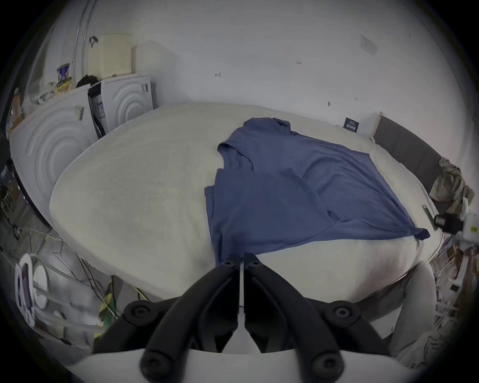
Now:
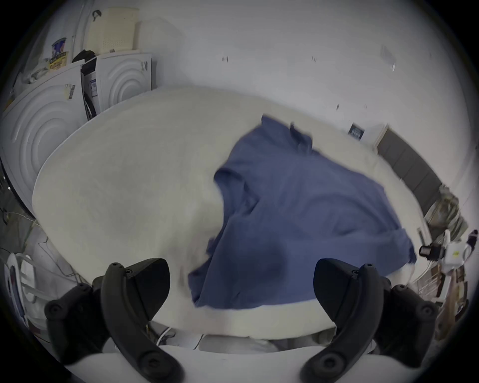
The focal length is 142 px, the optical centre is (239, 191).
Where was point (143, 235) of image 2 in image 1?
[153, 211]
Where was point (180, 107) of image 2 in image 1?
[181, 121]
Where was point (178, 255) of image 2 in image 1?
[179, 221]
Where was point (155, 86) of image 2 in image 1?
[156, 106]
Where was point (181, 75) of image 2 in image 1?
[180, 93]
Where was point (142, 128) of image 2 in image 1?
[149, 139]
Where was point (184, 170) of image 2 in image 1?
[186, 165]
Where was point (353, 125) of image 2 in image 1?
[347, 119]
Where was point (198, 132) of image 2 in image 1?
[197, 138]
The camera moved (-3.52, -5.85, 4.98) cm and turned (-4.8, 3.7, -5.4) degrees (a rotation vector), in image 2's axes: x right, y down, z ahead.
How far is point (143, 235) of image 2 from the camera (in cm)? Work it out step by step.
Match in image 1: (153, 211)
Lens distortion: too large to triangulate
Depth ≈ 15.9 cm
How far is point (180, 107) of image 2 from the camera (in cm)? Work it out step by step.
Match in image 1: (181, 121)
Lens distortion: too large to triangulate
Depth ≈ 45.5 cm
